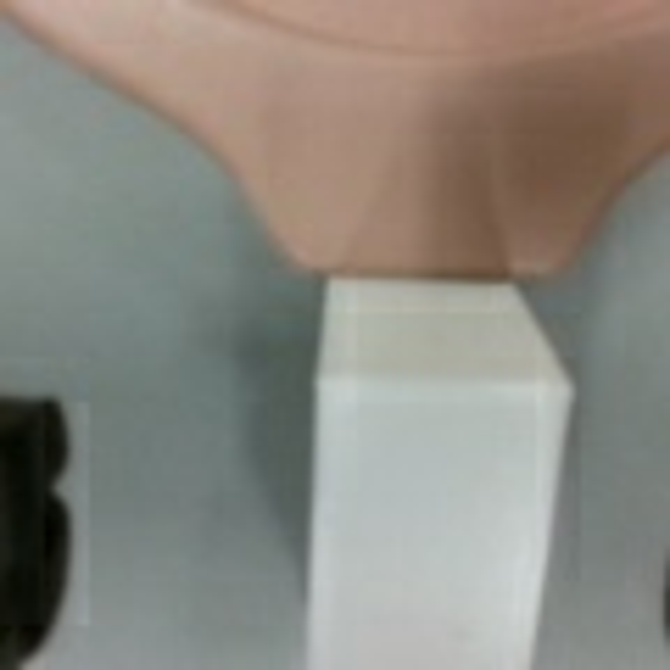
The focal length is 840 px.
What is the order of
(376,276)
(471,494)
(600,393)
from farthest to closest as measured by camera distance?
(600,393) → (376,276) → (471,494)

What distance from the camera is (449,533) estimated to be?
6.7 cm

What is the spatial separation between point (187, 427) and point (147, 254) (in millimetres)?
24

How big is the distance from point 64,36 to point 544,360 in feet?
0.17

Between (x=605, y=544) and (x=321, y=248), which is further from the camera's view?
(x=605, y=544)

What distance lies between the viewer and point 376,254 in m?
0.09

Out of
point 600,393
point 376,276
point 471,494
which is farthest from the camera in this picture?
point 600,393

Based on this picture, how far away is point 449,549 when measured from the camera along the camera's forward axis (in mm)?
68

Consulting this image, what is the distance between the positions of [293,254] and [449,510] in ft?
0.11

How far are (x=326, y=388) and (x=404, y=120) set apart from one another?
0.03 meters

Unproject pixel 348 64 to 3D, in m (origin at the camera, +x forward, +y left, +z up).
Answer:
(0.079, 0.001, 0.028)

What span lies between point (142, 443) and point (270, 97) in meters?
0.05

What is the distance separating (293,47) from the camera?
0.08 meters

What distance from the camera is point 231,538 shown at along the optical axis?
11.8 centimetres

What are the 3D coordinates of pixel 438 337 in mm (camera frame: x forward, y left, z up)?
(71, -6, 2)

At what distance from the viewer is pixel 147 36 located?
0.08 metres

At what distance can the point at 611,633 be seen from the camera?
0.12m

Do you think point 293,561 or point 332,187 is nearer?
point 332,187

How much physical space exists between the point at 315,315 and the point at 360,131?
0.03m

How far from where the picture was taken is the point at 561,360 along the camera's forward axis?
10.8 centimetres

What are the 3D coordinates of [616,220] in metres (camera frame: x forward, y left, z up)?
(0.102, -0.030, 0.017)

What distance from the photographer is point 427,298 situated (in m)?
0.08

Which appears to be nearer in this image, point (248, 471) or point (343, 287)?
point (343, 287)
